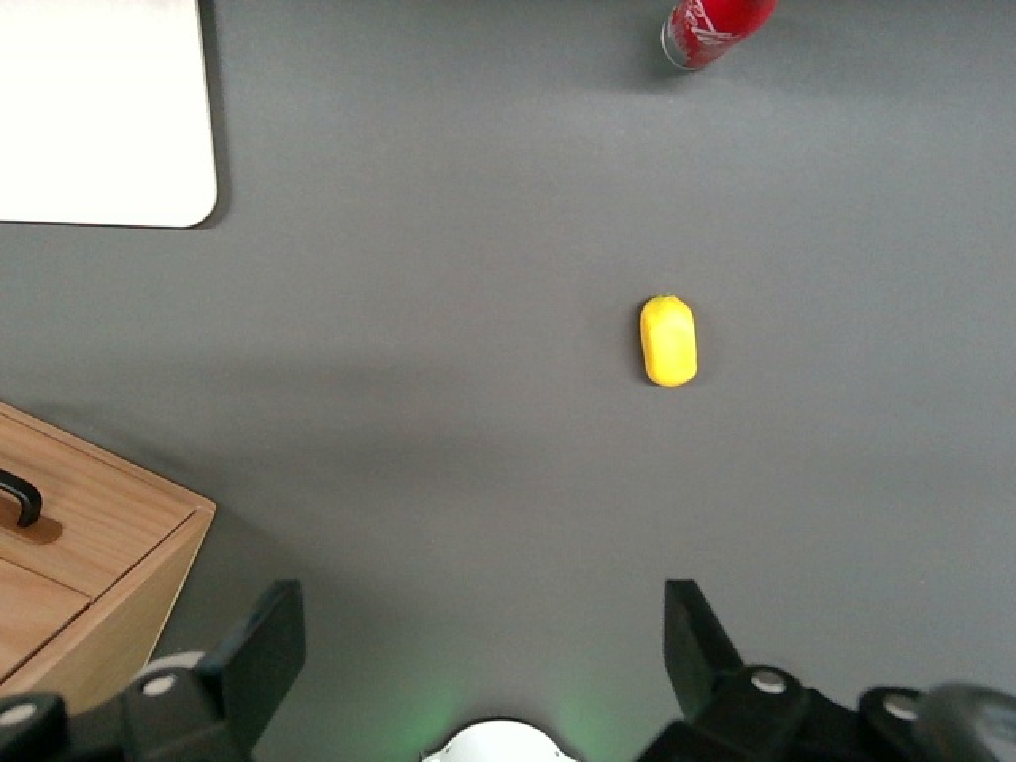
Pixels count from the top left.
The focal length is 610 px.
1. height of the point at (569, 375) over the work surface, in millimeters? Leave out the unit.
0
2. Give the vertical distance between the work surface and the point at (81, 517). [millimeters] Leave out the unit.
89
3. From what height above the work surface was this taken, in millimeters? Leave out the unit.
548
